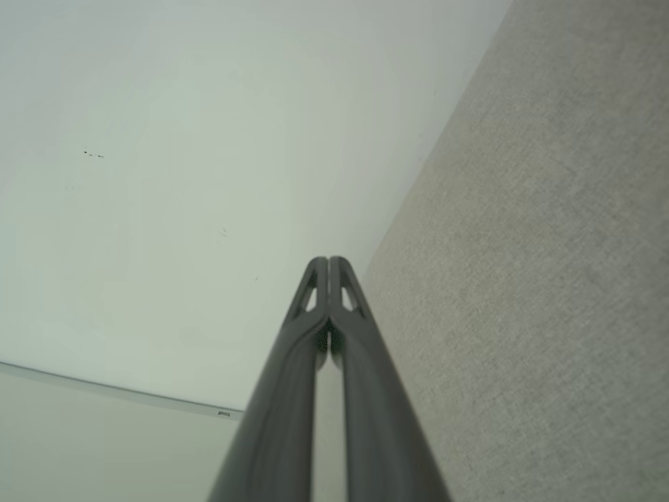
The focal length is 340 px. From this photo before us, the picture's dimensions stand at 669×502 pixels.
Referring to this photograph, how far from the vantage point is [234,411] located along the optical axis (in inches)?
43.82

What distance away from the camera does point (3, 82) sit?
52.7 cm

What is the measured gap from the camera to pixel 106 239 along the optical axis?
714 mm

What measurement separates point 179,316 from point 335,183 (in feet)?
1.77

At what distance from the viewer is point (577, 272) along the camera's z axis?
0.565 ft

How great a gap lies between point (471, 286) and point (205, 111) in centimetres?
50.6

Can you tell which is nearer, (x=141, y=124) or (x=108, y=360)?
(x=141, y=124)

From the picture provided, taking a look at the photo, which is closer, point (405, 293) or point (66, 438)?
point (405, 293)

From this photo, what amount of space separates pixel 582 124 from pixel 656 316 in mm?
115

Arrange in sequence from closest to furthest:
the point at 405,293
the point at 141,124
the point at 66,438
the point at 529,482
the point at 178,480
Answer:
1. the point at 529,482
2. the point at 405,293
3. the point at 141,124
4. the point at 66,438
5. the point at 178,480

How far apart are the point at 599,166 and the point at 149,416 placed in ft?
4.15

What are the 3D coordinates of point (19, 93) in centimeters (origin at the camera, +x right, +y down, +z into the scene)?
(-53.4, -26.7, 53.6)

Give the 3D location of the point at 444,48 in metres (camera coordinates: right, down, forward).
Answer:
(0.161, -0.297, 0.492)

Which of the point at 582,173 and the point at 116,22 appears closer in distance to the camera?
the point at 582,173

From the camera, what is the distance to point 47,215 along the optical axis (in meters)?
0.68

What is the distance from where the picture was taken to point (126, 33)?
0.48 metres

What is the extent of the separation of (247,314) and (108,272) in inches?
13.20

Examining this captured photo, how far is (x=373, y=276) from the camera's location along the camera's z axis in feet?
1.53

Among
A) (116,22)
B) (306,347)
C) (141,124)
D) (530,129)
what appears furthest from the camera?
(141,124)

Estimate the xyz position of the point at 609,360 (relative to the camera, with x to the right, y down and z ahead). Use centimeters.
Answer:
(12.0, 4.8, 14.9)

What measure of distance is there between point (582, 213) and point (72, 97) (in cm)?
71.5

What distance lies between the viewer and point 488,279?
0.23 meters

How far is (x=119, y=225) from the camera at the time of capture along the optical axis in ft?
2.27
